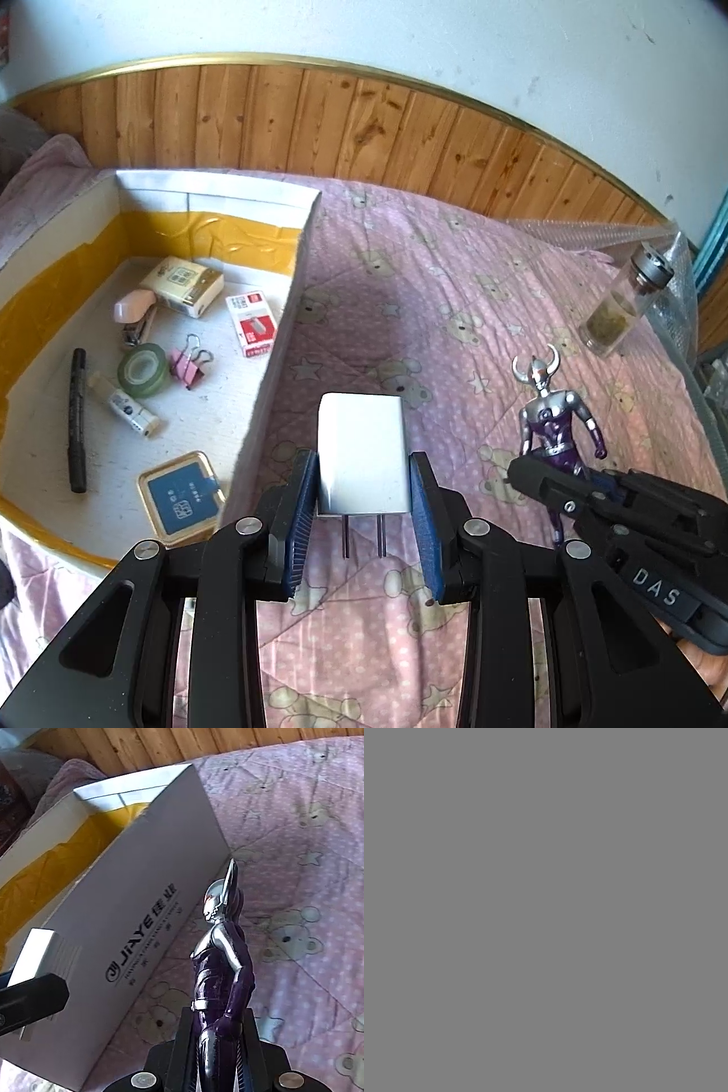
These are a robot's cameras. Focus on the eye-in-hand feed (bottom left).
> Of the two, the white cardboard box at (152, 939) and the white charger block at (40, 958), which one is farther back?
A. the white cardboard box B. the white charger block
A
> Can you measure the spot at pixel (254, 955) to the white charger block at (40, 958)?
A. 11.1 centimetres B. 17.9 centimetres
B
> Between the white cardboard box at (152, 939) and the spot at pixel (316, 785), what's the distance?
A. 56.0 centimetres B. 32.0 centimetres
B
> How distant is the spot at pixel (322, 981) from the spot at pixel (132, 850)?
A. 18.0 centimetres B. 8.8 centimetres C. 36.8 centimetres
A
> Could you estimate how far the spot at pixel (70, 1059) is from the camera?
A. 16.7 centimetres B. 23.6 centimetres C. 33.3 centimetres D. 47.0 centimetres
B
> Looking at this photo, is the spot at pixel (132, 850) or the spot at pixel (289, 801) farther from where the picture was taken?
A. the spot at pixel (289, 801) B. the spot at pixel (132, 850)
A
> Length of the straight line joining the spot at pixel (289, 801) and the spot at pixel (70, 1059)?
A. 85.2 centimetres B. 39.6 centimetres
B
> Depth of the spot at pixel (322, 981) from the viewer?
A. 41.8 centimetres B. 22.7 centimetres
B
